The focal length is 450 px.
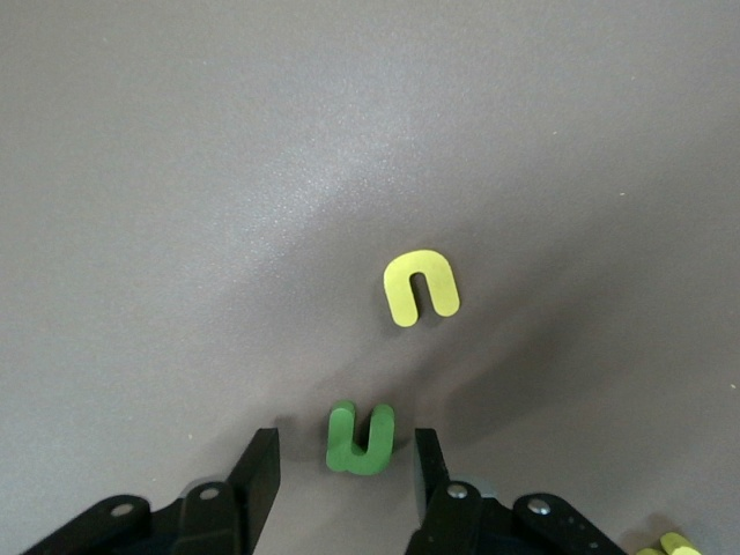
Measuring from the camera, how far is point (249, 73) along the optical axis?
15.1 centimetres

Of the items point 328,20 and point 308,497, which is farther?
point 308,497

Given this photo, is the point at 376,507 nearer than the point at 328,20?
No

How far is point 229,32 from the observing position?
0.492 feet

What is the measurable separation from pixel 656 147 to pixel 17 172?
0.729 feet

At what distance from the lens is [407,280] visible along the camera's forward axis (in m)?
0.152

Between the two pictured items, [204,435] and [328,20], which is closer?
[328,20]

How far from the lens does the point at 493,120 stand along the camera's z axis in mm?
150

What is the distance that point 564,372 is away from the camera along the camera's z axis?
15.9cm

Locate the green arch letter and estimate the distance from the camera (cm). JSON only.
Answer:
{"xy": [361, 439], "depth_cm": 16.6}

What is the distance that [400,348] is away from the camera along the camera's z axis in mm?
161

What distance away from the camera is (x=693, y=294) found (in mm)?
153

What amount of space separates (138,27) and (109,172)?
1.98 inches

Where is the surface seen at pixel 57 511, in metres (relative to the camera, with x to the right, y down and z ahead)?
(-0.125, 0.090, 0.176)

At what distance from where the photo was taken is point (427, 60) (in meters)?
0.148

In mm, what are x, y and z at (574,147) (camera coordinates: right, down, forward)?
(67, -45, 149)

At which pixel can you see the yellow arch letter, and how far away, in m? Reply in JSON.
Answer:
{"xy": [399, 282], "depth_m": 0.152}

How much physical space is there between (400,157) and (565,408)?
107 mm

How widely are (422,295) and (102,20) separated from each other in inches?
5.69
